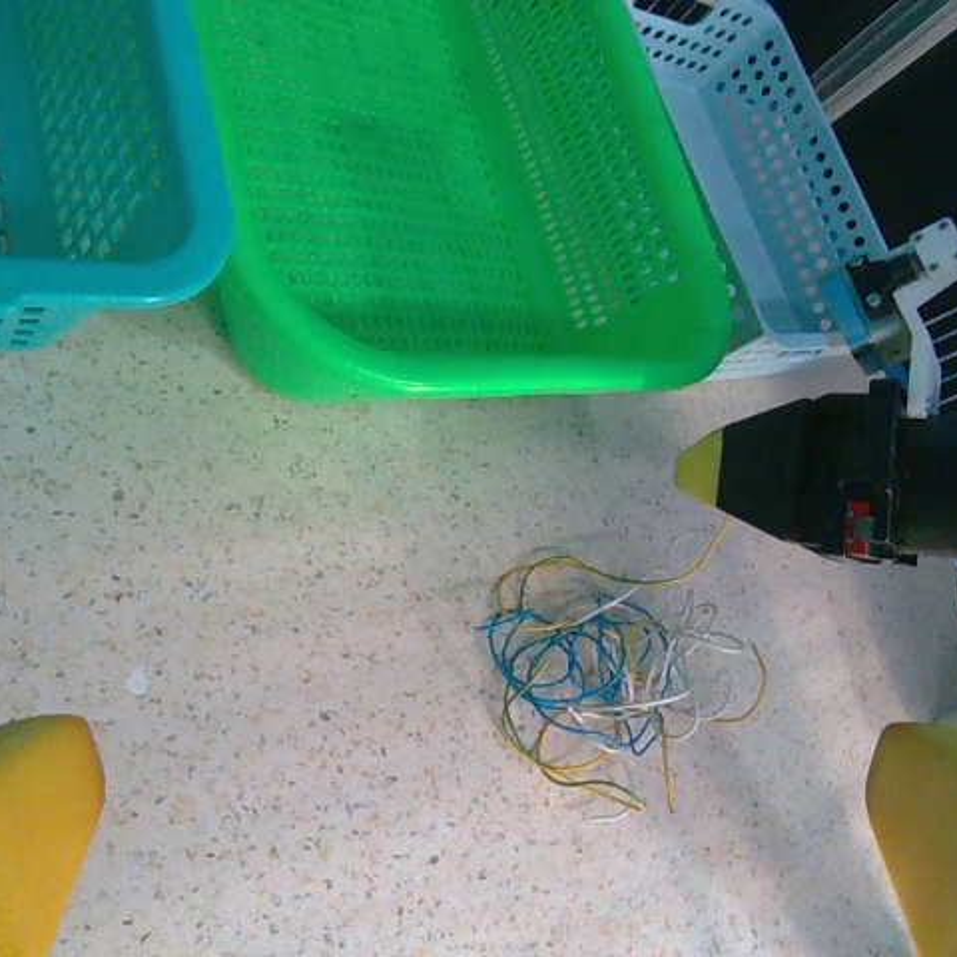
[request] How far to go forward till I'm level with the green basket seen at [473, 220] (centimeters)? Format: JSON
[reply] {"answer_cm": 40.3}
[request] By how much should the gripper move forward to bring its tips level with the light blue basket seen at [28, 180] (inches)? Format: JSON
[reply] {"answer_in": 10.2}
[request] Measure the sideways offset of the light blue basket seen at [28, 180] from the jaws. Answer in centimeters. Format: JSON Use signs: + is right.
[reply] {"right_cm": -18.4}
